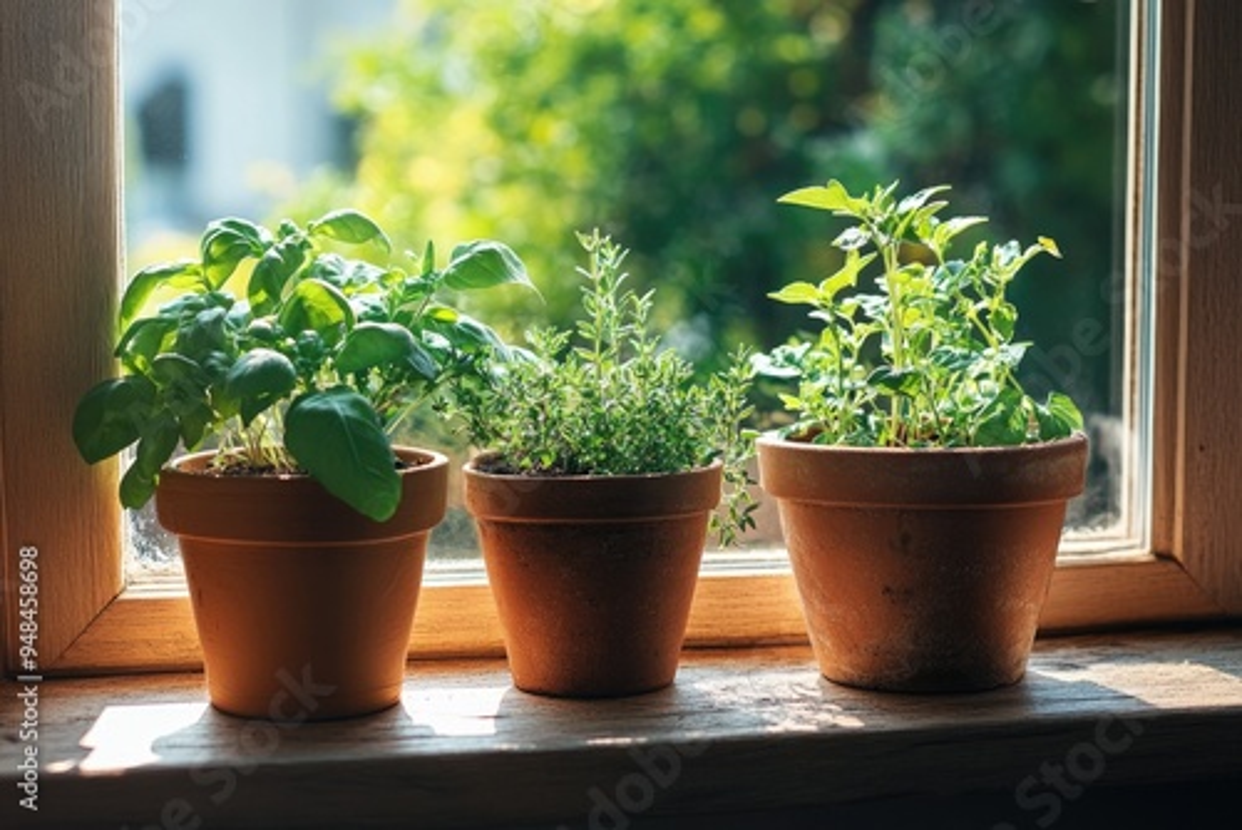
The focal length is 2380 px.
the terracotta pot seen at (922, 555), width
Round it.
About 5in across.
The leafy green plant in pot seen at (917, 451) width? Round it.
Around 6in across.
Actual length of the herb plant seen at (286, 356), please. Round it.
8in or so.
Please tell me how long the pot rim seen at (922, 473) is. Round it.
Estimated 6in.
